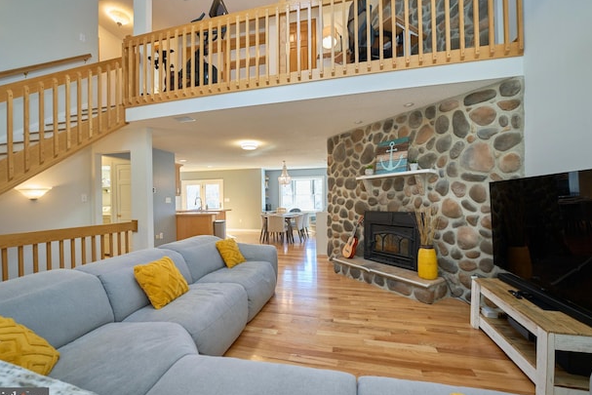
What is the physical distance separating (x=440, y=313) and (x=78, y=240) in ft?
16.3

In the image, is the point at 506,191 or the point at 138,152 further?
the point at 138,152

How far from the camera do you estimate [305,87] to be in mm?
2741

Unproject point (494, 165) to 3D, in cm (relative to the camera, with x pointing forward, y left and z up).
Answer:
(256, -206, 33)

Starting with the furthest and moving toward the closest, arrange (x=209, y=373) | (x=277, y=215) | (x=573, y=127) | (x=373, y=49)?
1. (x=277, y=215)
2. (x=373, y=49)
3. (x=573, y=127)
4. (x=209, y=373)

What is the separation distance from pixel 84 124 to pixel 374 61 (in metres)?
3.53

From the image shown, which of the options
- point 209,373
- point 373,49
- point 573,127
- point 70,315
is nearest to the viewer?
point 209,373

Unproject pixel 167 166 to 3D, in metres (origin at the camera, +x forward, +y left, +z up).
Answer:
(5.47, 2.88, 0.69)

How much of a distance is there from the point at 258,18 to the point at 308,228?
6.37 meters

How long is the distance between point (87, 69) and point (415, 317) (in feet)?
16.3

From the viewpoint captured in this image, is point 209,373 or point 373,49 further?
point 373,49

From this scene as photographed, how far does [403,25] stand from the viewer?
301cm

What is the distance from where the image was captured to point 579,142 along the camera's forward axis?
1837mm

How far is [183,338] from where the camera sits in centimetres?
135

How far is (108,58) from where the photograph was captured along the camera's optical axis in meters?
5.59

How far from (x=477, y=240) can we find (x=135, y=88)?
4.77 meters

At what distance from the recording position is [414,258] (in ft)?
10.2

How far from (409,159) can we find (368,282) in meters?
1.75

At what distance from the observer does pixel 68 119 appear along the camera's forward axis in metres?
2.82

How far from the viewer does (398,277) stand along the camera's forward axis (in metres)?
2.91

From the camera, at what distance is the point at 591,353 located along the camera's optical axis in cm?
137

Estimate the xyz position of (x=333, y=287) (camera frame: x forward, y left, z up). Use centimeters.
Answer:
(327, -50, -120)

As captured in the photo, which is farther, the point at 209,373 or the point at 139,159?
the point at 139,159
